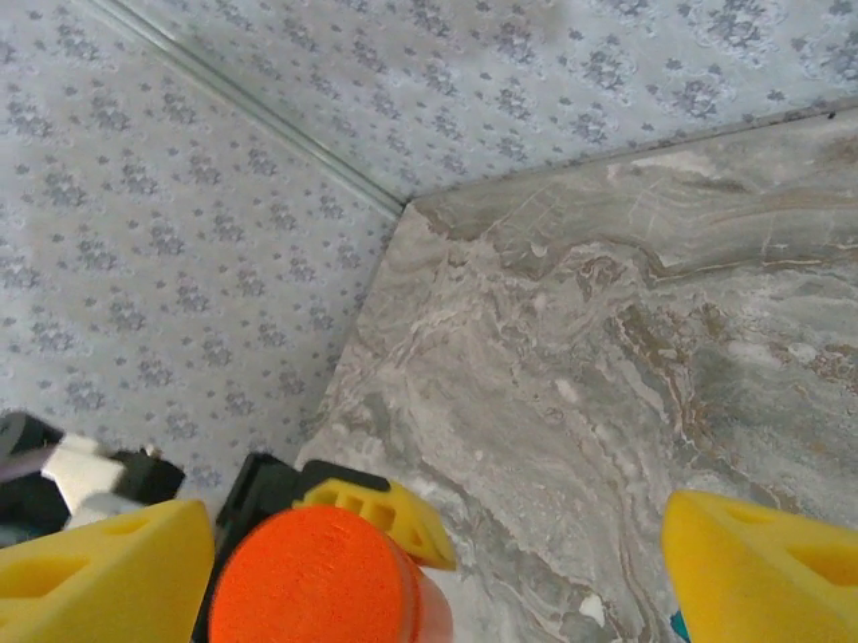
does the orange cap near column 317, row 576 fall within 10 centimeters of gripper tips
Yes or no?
yes
